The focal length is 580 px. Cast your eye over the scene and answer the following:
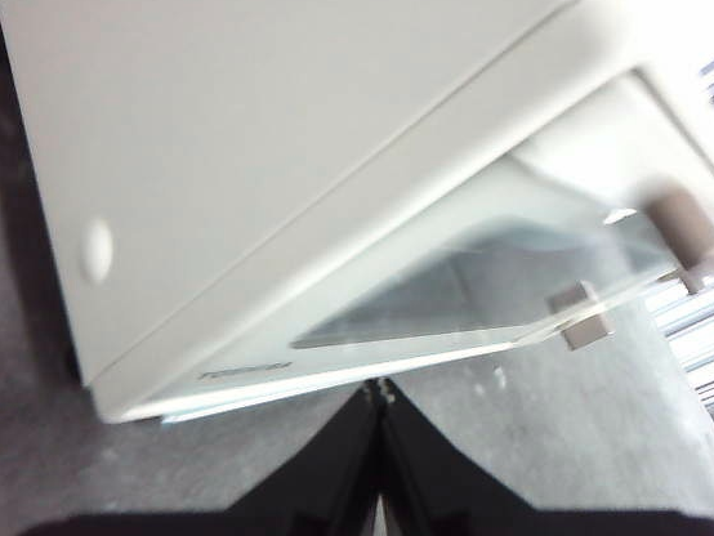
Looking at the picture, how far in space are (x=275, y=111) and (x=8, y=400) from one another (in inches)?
5.88

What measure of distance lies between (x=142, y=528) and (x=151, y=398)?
125 millimetres

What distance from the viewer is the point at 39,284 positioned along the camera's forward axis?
23.6cm

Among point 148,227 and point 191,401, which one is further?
point 191,401

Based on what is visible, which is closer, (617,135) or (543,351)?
(617,135)

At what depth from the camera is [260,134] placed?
5.41 inches

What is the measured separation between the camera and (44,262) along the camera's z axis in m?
0.242

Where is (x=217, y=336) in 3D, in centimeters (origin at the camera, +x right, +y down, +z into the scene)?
(-3.6, 1.8, 15.0)

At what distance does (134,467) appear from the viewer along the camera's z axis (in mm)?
227

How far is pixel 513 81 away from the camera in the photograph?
0.101 m

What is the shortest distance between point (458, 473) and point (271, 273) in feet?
0.224

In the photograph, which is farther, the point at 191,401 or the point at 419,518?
the point at 191,401

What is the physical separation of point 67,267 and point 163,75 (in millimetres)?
72

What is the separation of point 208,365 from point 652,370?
80.3 cm

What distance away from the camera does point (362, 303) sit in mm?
165

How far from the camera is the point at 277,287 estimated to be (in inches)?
5.38

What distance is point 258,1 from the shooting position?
0.137 meters

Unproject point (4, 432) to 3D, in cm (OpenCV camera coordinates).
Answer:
(-11.9, 5.6, 20.2)

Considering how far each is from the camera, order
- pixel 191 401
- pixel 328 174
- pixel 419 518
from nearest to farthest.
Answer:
pixel 419 518
pixel 328 174
pixel 191 401

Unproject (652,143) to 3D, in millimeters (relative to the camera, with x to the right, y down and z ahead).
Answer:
(66, -28, 129)

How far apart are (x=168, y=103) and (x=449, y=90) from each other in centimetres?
8.4

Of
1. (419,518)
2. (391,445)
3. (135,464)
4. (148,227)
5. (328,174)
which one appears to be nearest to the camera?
(419,518)

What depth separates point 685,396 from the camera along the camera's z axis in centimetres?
86.6
